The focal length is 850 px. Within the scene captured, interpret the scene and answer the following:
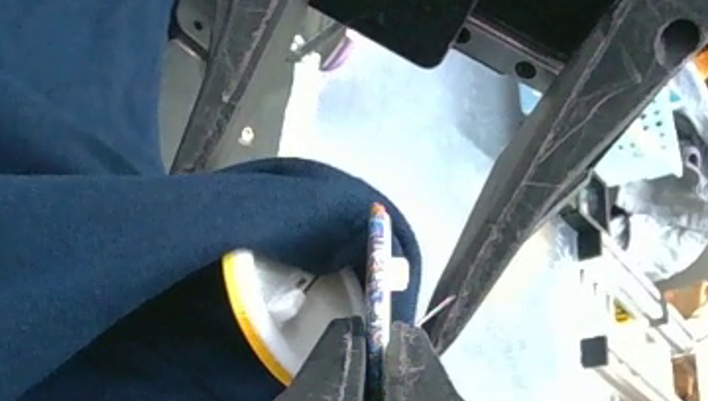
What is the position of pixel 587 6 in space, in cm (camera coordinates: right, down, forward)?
(5.8, -4.8, 20.9)

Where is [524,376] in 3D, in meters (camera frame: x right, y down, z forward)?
(0.137, 0.142, 0.675)

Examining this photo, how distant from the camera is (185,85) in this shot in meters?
0.47

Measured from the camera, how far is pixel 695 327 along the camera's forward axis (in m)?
1.00

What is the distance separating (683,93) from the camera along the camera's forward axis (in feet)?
4.47

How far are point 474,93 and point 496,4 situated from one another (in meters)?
0.54

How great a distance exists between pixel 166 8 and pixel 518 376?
39.3cm

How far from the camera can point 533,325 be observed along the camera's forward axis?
2.352 ft

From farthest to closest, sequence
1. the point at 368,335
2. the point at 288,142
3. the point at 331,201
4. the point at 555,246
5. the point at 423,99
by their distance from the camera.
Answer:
the point at 555,246 > the point at 423,99 > the point at 288,142 > the point at 331,201 > the point at 368,335

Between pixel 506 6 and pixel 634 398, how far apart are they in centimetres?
69.6

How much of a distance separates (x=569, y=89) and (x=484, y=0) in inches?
2.06

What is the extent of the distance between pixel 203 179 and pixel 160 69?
11.58 inches

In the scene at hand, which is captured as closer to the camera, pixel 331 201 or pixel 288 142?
pixel 331 201

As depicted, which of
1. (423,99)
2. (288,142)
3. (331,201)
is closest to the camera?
(331,201)

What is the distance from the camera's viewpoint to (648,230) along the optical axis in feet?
4.52

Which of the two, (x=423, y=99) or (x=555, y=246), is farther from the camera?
(x=555, y=246)

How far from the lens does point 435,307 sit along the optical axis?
0.582 ft

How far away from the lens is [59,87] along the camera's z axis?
0.40 metres

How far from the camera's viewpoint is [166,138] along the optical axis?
0.45 metres

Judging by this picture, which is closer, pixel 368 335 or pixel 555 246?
pixel 368 335

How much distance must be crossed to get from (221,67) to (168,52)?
310 mm

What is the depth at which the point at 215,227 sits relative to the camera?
0.16 m

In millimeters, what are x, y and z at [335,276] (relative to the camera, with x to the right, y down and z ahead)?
(-3, 15, 168)
